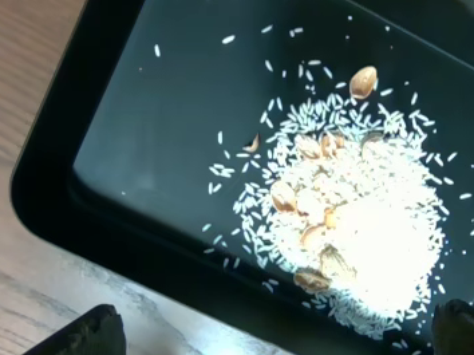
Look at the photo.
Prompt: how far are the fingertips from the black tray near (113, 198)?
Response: About 18.1 cm

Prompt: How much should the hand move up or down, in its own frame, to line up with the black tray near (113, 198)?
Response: Down 5.1 cm

